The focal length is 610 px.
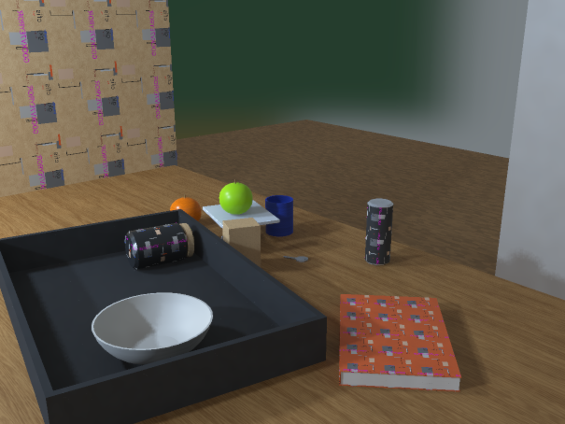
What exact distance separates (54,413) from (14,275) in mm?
576

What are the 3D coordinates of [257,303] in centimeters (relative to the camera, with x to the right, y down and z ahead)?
(-4.5, 16.4, 110.0)

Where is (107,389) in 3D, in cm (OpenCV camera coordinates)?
(-21.7, 22.2, 76.4)

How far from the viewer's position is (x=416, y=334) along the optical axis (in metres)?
0.965

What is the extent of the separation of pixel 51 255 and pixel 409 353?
772 mm

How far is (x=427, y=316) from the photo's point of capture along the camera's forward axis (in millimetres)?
1024

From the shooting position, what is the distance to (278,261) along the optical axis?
4.279ft

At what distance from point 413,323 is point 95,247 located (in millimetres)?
702

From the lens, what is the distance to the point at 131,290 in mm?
1165

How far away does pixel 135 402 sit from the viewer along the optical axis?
78.9cm

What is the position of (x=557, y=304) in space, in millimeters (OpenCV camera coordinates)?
(503, 170, 1113)

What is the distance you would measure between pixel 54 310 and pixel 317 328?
49.0cm

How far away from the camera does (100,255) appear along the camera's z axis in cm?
133.1

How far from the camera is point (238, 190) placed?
1360mm

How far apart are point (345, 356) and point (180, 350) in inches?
9.50

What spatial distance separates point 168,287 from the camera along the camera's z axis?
3.871ft

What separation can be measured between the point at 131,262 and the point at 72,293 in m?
0.142

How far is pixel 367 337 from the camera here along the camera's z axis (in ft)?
3.141
